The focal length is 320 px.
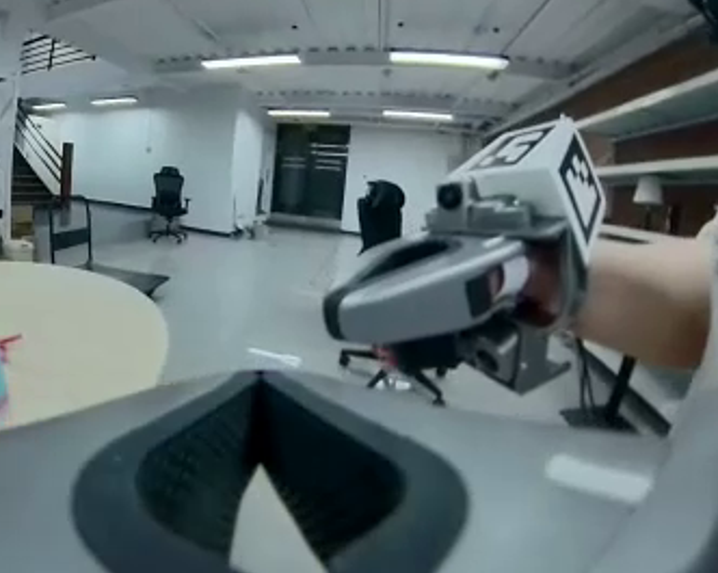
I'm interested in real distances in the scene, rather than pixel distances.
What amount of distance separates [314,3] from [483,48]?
2.16m

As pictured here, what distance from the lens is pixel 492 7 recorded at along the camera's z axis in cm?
248.5

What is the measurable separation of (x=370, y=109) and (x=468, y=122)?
1744 mm

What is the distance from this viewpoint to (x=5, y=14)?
1.15 meters

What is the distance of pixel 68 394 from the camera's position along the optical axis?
0.36 meters

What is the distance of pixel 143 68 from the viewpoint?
3368 millimetres

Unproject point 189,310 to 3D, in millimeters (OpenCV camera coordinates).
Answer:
(-1425, 257, 2584)

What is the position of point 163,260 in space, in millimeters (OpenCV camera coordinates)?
(-2443, -249, 3644)

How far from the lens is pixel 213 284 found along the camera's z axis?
10.636 ft

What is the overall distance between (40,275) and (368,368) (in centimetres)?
192.8

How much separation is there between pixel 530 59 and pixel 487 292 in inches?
192.74

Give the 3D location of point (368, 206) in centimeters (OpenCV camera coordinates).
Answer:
(6.6, -44.9, 186.9)

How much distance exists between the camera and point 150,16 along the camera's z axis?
2.23 meters

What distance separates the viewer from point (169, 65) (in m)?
3.51

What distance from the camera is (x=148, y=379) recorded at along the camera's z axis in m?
0.46

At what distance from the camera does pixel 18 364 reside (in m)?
0.36
